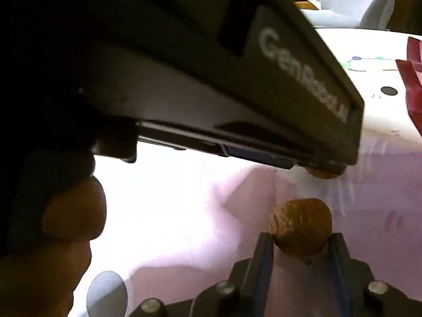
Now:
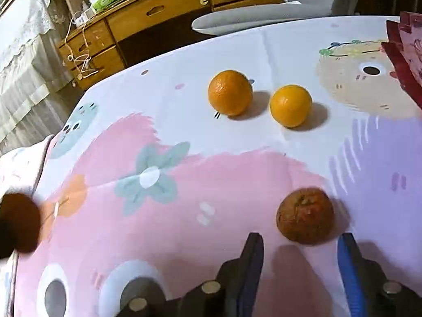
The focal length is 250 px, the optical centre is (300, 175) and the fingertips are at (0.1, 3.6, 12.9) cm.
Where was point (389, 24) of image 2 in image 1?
[410, 41]
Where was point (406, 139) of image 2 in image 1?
[412, 173]
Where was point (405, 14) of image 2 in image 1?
out of view
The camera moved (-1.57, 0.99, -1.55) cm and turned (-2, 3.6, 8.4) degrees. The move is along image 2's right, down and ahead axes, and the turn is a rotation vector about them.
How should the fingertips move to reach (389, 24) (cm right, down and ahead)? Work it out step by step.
In image 1: (410, 41)
Lens distortion: too large to triangulate
Depth ≈ 15.2 cm
Right of the camera ≈ 6.5 cm
Down from the camera ≈ -11.1 cm
From the fingertips = (right, down, depth) - fingertips = (6.5, -11.1, 15.2) - (0.1, 3.6, 12.9) = (6.4, -14.7, 2.3) cm
Would closing now pinch that exact spot? no
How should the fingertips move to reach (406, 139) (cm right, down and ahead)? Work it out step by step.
In image 1: (412, 173)
Lens distortion: small
Corrected for the turn = (412, 173) rotated by (2, -3.6, -8.4) degrees = (392, 150)
Disparity in x = 392 - 406 = -14 px
Pixels from centre = 392 - 300 = 92 px
Depth = (focal length * move right - pixels from centre * move ahead) / disparity = (250 * (-1.57) - 92 * (-1.55)) / (-14) = (-392.5 - (-142.6)) / (-14) = -249.9 / (-14) = 17.9 cm
Right of the camera ≈ 8.1 cm
Down from the camera ≈ -2.7 cm
From the fingertips = (right, down, depth) - fingertips = (8.1, -2.7, 17.9) - (0.1, 3.6, 12.9) = (8.0, -6.3, 5.0) cm
Would closing now pinch that exact spot? no
